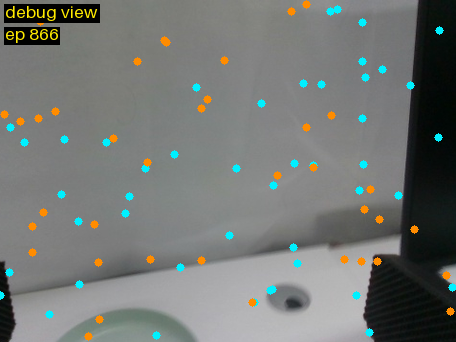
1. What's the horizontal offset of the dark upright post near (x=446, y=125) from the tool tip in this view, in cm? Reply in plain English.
Estimate: 24.6 cm right.
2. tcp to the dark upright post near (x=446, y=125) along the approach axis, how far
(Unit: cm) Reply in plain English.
I'd say 30.1 cm.
